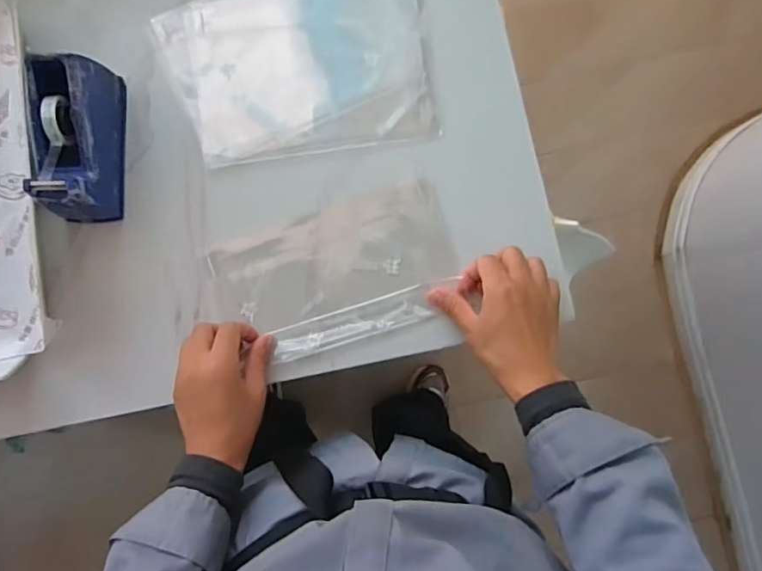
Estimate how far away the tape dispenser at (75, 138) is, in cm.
47.4
